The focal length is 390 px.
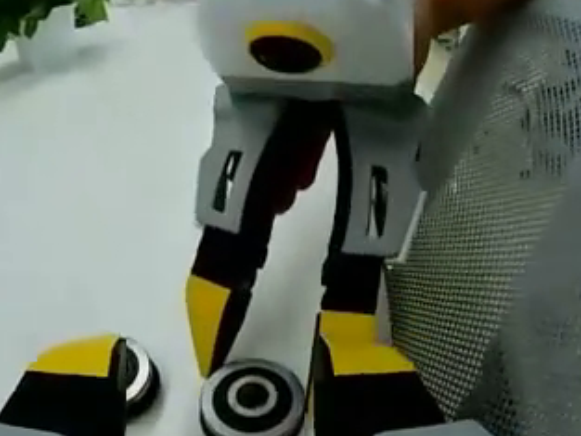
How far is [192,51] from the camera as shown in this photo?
27.88 inches

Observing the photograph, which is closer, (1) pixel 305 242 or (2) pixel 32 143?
(1) pixel 305 242

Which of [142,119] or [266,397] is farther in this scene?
[142,119]

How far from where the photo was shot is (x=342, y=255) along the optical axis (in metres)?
0.146

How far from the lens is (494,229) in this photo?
0.192 m

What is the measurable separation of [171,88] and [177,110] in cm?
9.0

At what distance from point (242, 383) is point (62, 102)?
49.4 centimetres

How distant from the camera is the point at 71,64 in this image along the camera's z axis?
2.180 feet

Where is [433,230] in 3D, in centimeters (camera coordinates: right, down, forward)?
(9.0, 1.0, 23.5)

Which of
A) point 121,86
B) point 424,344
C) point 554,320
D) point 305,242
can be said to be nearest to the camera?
point 554,320

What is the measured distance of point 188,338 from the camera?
189 millimetres

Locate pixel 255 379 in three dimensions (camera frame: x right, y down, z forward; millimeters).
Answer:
(-13, 67, 153)

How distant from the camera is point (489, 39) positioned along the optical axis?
8.66 inches

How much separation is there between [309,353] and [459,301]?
84 mm

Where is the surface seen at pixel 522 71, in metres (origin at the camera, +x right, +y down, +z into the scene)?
(0.142, -0.080, 0.194)

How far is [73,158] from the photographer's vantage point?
33.6cm

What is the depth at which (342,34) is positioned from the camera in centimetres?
10.1

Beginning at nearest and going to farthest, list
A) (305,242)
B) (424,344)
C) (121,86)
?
(424,344)
(305,242)
(121,86)

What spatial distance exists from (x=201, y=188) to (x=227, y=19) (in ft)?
0.263

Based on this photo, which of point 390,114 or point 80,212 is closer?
point 390,114

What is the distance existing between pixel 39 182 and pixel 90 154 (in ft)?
0.204

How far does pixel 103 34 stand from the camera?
3.133 feet

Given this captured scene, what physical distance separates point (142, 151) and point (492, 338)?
32.8 cm
